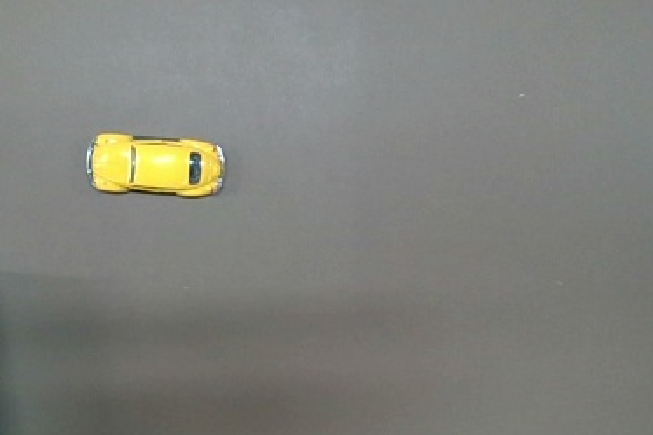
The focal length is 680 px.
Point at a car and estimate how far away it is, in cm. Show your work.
Position in the image: (123, 161)
Endpoints: (86, 161), (224, 168)
Size in the image = √((224 - 86)² + (168 - 161)²) = 138 px
Physical size ≈ 11.2 cm
Distance = focal length · physical size / size in the image = 680 · 11.2 / 138 = 55.2 cm
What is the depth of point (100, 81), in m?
0.560
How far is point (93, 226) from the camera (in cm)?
57.7
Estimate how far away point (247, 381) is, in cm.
59.9
